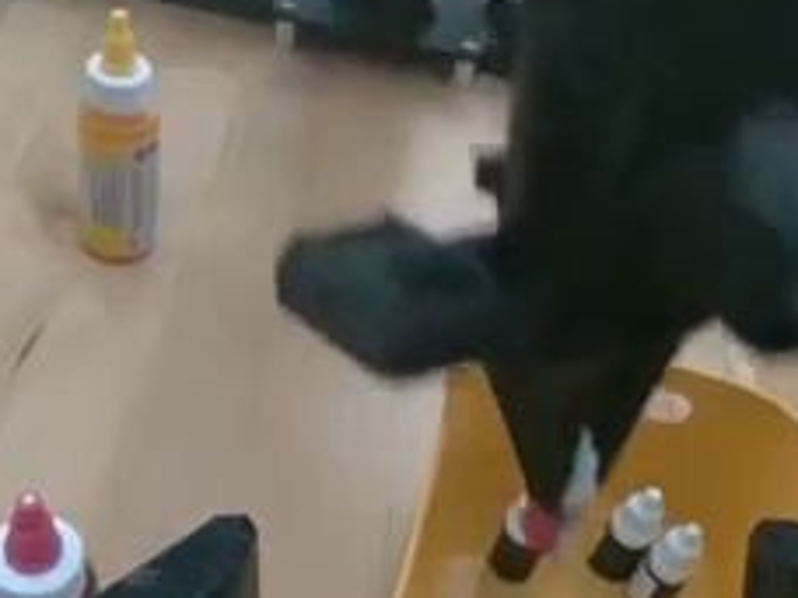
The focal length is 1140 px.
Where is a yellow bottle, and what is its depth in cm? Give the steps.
Position in the image: (117, 134)
Edges: (119, 12), (119, 260)
Span in the image = 260 - 12 = 248 px
True span ~ 11.1 cm
Depth = focal length * true span / span in the image = 1140 * 11.1 / 248 = 51.0 cm
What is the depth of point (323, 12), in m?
0.65
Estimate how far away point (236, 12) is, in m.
0.68
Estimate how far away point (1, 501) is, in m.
0.43
